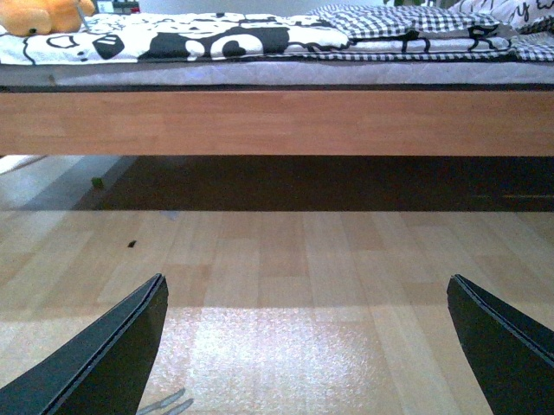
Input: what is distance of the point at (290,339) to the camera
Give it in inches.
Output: 28.7
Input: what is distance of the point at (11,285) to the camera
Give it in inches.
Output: 33.8
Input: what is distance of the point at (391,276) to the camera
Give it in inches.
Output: 35.4
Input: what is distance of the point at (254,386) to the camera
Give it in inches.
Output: 24.6
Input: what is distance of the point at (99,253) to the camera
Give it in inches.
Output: 38.0
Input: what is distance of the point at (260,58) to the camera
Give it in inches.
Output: 33.6
